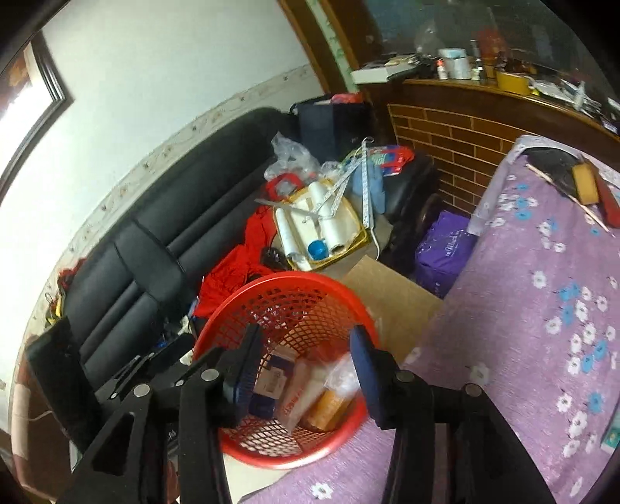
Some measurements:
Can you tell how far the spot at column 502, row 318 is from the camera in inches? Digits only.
6.7
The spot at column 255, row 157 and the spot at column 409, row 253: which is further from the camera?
spot at column 255, row 157
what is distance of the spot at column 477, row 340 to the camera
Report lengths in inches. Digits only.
6.8
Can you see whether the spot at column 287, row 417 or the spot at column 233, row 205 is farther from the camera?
spot at column 233, row 205
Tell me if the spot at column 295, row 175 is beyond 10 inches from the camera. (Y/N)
Y
